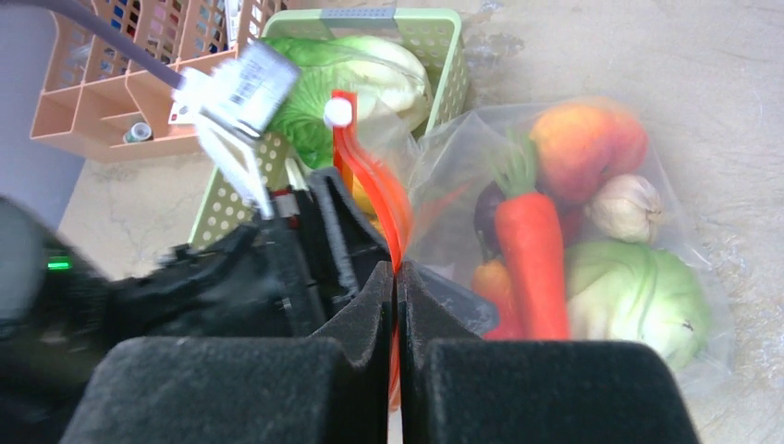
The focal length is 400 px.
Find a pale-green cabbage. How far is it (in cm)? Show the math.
Location: (635, 296)
Endpoints: (565, 277), (710, 323)
Span in pixels = √((710 - 565)² + (323 - 277)²) = 152 px
Actual span ≈ 9.1 cm
Depth = focal length · actual span / span in pixels = 400 · 9.1 / 152 = 23.9 cm
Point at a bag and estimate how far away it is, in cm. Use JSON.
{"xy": [551, 226], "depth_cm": 26.5}
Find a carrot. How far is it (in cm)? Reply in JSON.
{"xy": [545, 310], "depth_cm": 24.2}
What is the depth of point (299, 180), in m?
0.43
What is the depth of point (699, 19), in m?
0.34
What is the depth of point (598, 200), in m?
0.28
